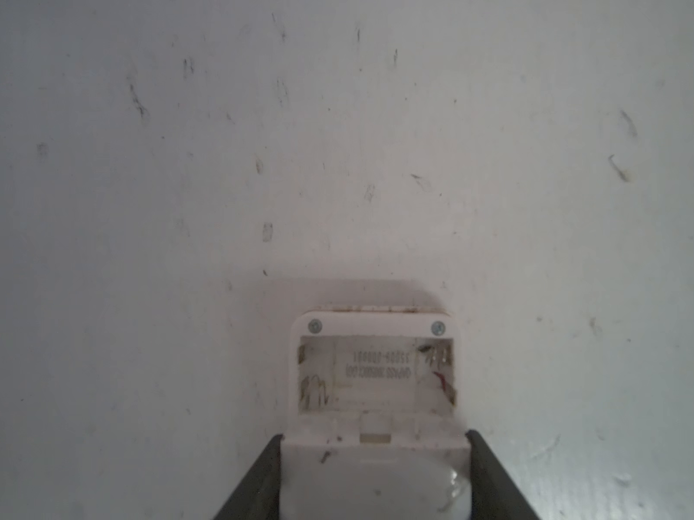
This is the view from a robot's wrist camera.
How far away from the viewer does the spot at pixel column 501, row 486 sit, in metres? 0.06 metres
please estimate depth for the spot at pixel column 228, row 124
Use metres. 0.12 metres
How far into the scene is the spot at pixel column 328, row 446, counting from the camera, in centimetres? 7 centimetres
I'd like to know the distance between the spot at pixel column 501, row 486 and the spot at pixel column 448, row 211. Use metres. 0.08 metres
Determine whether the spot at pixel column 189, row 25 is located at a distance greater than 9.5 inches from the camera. no
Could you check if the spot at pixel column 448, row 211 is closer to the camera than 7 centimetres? no
